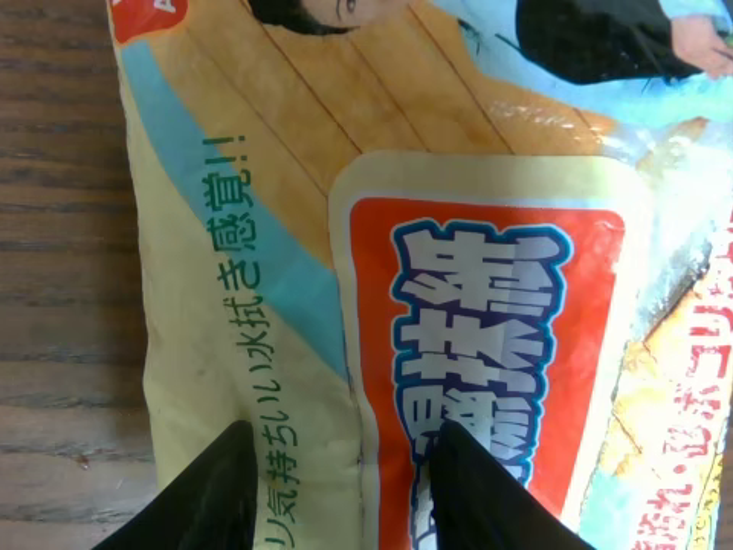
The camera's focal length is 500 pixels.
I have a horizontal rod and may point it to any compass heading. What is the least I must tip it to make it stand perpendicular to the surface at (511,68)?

about 70 deg

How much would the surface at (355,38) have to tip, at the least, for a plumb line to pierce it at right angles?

about 19 deg

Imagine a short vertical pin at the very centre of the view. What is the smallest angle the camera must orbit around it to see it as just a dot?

about 17 deg

